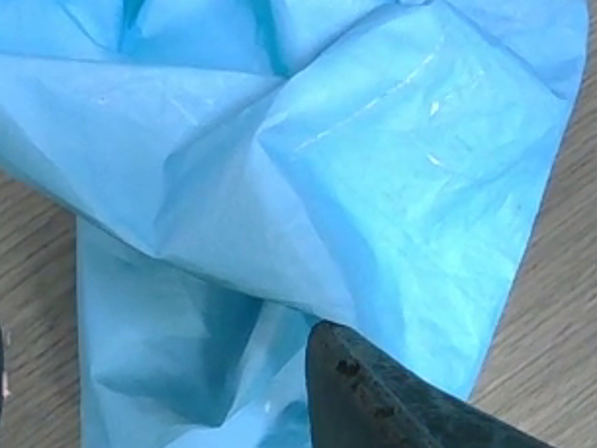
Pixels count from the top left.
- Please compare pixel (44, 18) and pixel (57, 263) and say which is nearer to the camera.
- Pixel (44, 18)
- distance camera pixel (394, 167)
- 15.4 centimeters
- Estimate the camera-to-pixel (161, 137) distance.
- 14.5 centimeters
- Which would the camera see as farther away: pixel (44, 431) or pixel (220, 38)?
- Pixel (44, 431)
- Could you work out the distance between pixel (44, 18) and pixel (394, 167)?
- 6.8 centimeters
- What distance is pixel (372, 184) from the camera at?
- 15.1 centimeters
